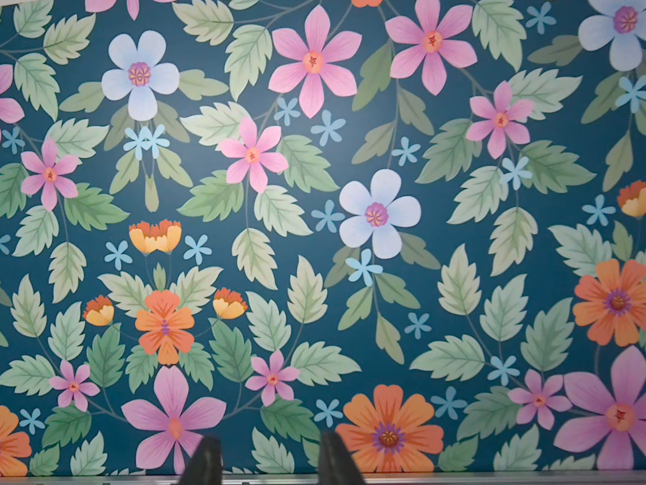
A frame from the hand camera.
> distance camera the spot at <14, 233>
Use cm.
39.6
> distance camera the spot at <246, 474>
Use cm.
44.3
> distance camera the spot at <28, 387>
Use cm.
41.5
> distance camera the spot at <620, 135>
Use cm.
42.4
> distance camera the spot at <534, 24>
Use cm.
40.9
